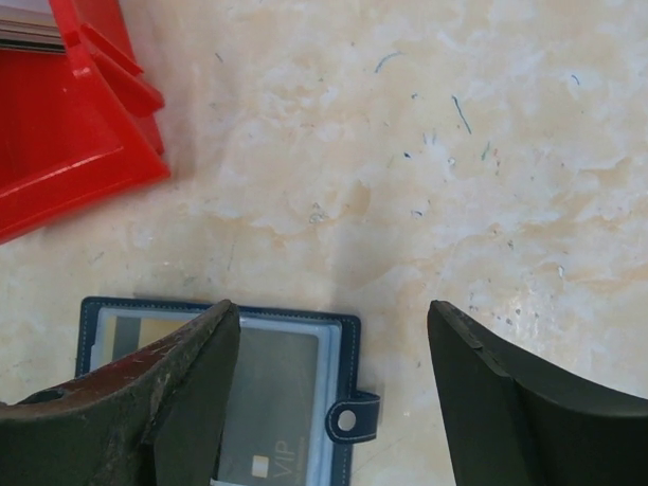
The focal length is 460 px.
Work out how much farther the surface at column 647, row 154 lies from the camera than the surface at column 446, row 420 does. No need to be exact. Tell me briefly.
About 11 cm.

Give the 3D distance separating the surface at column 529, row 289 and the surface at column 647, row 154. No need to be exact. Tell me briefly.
Close to 10 cm.

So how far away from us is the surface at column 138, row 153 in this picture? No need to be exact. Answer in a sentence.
It's roughly 25 cm from the lens.

